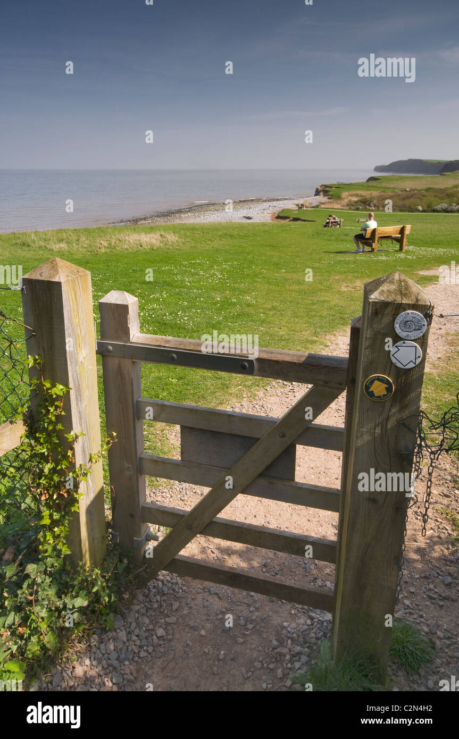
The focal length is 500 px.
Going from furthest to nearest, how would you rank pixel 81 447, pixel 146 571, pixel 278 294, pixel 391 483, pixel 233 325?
pixel 278 294 → pixel 233 325 → pixel 146 571 → pixel 81 447 → pixel 391 483

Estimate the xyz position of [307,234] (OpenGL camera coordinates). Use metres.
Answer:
(4.37, 7.57, -28.05)

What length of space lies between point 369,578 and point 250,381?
5.39 meters

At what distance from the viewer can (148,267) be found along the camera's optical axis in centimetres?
1775

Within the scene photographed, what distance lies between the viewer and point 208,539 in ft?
15.1

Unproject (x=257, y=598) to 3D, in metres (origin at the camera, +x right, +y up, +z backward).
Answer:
(0.22, -1.79, -3.93)

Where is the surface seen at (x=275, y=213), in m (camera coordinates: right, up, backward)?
(4.26, 14.38, -46.19)

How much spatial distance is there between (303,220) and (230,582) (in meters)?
35.3

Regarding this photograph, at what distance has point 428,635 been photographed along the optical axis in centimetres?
348

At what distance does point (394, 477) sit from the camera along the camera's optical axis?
8.15 feet

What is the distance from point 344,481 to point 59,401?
174 cm

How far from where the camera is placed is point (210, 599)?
3914mm

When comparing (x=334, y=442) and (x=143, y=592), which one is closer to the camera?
(x=334, y=442)

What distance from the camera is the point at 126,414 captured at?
3330mm

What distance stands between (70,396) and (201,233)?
26.5m

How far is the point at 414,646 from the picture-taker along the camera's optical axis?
3.21 meters

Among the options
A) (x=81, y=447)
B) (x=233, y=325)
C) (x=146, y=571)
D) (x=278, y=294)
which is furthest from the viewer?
(x=278, y=294)

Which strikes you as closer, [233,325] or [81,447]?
[81,447]

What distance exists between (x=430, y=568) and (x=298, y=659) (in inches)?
59.9

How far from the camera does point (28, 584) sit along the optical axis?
3189mm

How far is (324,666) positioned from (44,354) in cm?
249

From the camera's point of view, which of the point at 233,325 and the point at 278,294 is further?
the point at 278,294

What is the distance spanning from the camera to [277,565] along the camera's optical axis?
4.30 meters
